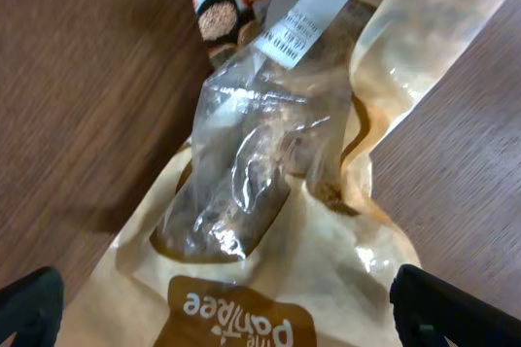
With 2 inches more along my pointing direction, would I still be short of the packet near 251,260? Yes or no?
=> No.
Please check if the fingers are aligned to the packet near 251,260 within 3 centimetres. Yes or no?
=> Yes.
